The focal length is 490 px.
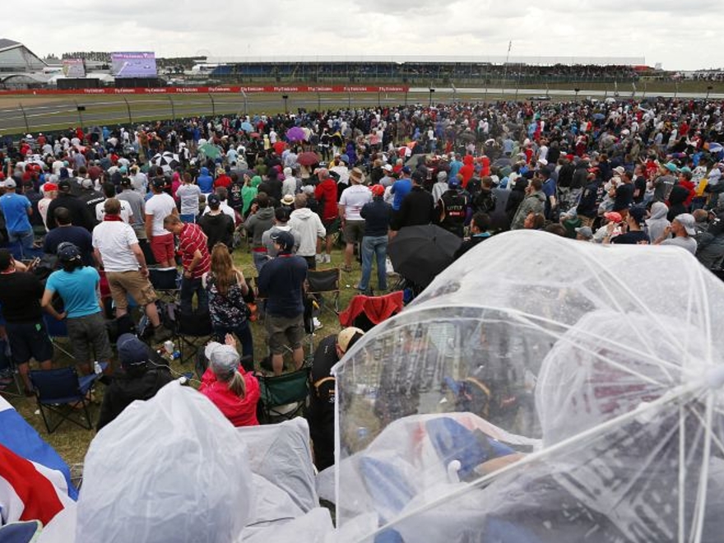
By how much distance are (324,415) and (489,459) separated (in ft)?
8.31

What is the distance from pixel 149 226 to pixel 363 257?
11.7ft

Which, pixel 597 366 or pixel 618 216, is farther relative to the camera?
pixel 618 216

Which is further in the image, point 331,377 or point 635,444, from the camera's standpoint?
point 331,377

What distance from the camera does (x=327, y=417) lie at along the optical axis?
376 cm

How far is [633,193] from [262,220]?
7911 millimetres

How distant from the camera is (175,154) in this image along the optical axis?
683 inches

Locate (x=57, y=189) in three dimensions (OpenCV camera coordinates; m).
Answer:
(-6.13, -1.65, 9.26)

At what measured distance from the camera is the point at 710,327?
125cm

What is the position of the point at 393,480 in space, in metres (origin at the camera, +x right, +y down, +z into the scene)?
(0.09, 0.64, 1.49)

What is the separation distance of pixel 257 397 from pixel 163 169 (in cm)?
1173

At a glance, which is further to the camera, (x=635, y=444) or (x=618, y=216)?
(x=618, y=216)

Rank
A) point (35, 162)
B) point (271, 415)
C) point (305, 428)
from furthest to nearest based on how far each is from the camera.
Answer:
1. point (35, 162)
2. point (271, 415)
3. point (305, 428)

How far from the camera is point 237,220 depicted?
420 inches

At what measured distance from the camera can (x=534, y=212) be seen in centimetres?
829

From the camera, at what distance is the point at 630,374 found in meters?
1.16

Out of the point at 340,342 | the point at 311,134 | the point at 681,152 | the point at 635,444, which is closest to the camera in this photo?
the point at 635,444

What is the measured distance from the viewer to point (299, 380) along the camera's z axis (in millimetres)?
4457

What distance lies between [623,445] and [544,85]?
64.3m

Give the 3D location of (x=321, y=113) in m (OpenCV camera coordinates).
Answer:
(-2.61, -9.83, 30.37)

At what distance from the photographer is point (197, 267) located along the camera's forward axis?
625cm

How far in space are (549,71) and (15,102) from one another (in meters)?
66.9

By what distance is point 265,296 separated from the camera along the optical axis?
541 cm
